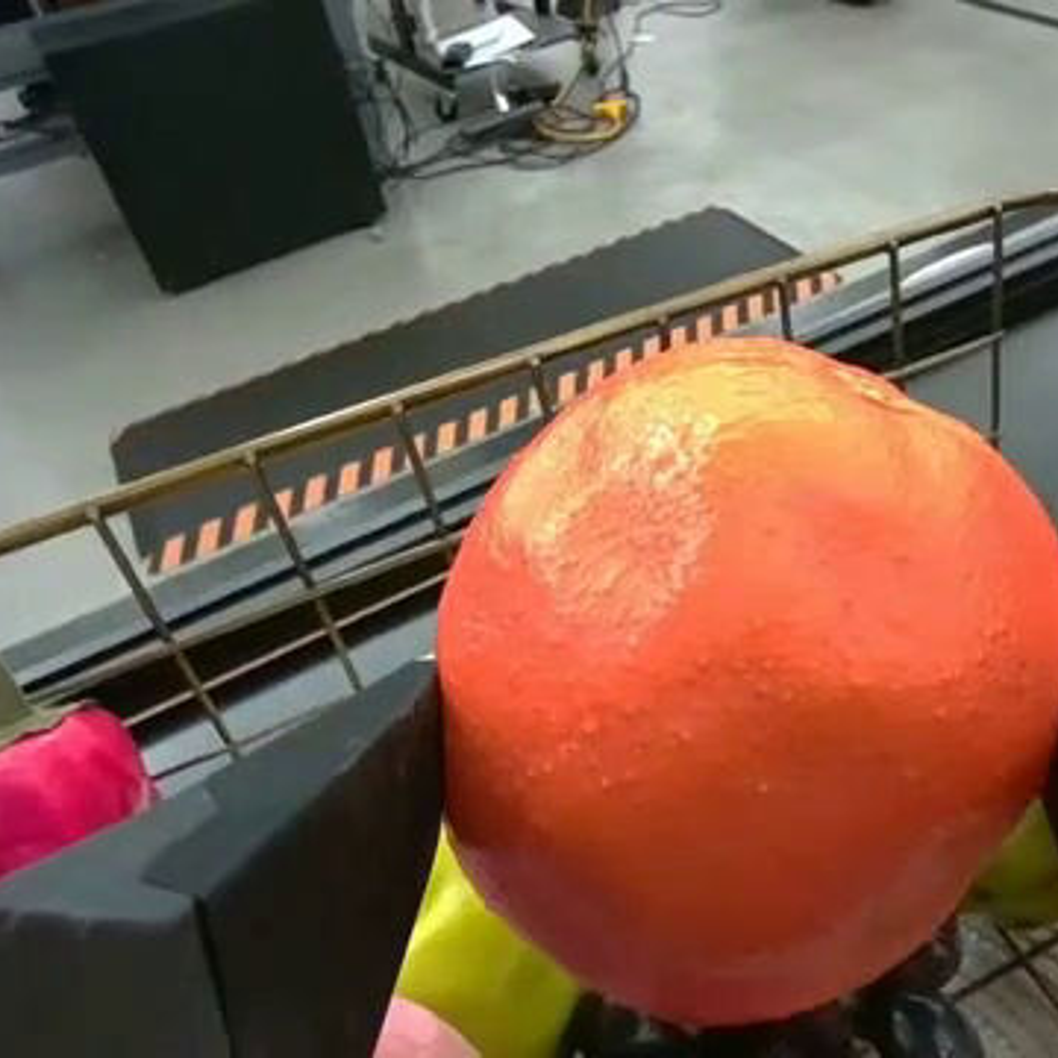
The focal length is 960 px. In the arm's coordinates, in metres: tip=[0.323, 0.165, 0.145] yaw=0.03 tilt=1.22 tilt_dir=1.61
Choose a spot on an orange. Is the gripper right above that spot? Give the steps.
Orange: pixel (753, 662)
Where the gripper would land: (745, 703)
Offset right in the image ~ -0.001 m
Offset up in the image ~ -0.017 m (measured parallel to the ground, though from here the point appears above the landing spot)
Image right, in the arm's axes = (cos(yaw), sin(yaw)) = (cos(0.03), sin(0.03)) = (1.000, 0.030)
Image up, in the arm's axes = (-sin(yaw), cos(yaw)) = (-0.030, 1.000)
Move = offset right * image right + offset up * image up = -0.001 * (1.000, 0.030) + (-0.017) * (-0.030, 1.000) = (0.000, -0.017) m
New position = tip + move = (0.323, 0.165) + (0.000, -0.017) = (0.323, 0.148) m
Distance to move = sqrt(0.000**2 + (-0.017)**2) = 0.017 m
Lined up (within 0.02 m)? 0.017 < 0.02, so yes
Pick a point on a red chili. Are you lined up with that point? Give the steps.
Red chili: pixel (24, 771)
Where the gripper would land: (745, 703)
Offset right in the image ~ -0.114 m
Offset up in the image ~ 0.021 m (measured parallel to the ground, though from here the point appears below the landing spot)
Image right, in the arm's axes = (cos(yaw), sin(yaw)) = (cos(0.03), sin(0.03)) = (1.000, 0.030)
Image up, in the arm's axes = (-sin(yaw), cos(yaw)) = (-0.030, 1.000)
Move = offset right * image right + offset up * image up = -0.114 * (1.000, 0.030) + 0.021 * (-0.030, 1.000) = (-0.115, 0.018) m
New position = tip + move = (0.323, 0.165) + (-0.115, 0.018) = (0.208, 0.183) m
Distance to move = sqrt((-0.115)**2 + 0.018**2) = 0.116 m
Lined up (within 0.02 m)? 0.116 >= 0.02, so no
